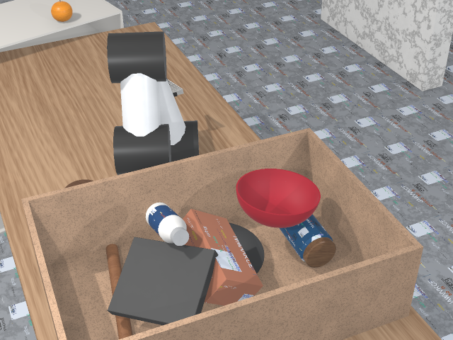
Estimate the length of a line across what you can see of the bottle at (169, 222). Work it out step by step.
True size ~ 4.6 cm
Endpoints: (158, 234), (177, 215)
Size in the image = sqrt((177 - 158)**2 + (234 - 215)**2) = 27 px
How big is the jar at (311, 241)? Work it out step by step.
True size ~ 9.2 cm
Endpoints: (298, 224), (326, 262)
Size in the image = sqrt((326 - 298)**2 + (262 - 224)**2) = 47 px
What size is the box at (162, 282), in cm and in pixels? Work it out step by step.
True size ~ 14.3 cm
Endpoints: (154, 323), (171, 243)
Size in the image = sqrt((171 - 154)**2 + (323 - 243)**2) = 82 px
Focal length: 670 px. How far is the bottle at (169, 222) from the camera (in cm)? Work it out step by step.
Distance from the camera = focal length * true size / size in the image = 670 * 4.6 / 27 = 114.1 cm
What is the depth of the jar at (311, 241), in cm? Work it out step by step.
Distance from the camera = focal length * true size / size in the image = 670 * 9.2 / 47 = 131.1 cm
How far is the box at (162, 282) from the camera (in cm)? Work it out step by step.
Distance from the camera = focal length * true size / size in the image = 670 * 14.3 / 82 = 116.8 cm
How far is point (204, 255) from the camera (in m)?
1.159
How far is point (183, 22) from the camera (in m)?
3.746
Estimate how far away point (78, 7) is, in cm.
224.1
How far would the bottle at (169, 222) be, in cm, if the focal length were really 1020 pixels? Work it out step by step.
Distance from the camera = focal length * true size / size in the image = 1020 * 4.6 / 27 = 173.8 cm
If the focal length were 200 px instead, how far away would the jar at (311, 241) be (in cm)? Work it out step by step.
Distance from the camera = focal length * true size / size in the image = 200 * 9.2 / 47 = 39.1 cm
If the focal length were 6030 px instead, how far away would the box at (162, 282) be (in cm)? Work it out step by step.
Distance from the camera = focal length * true size / size in the image = 6030 * 14.3 / 82 = 1051.6 cm
